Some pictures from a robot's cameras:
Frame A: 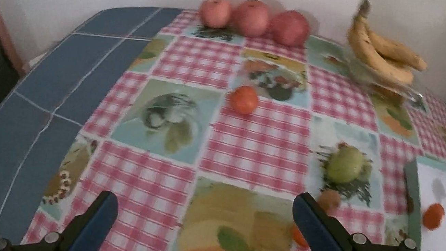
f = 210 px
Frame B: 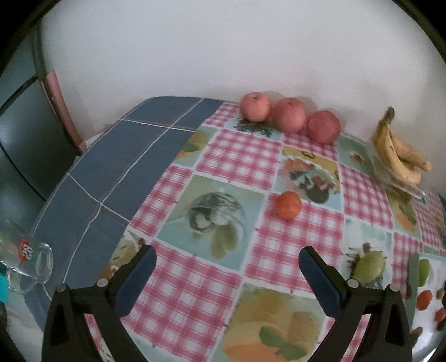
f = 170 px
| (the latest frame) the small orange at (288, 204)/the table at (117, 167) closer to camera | small orange |
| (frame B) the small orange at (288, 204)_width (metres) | 0.04 |
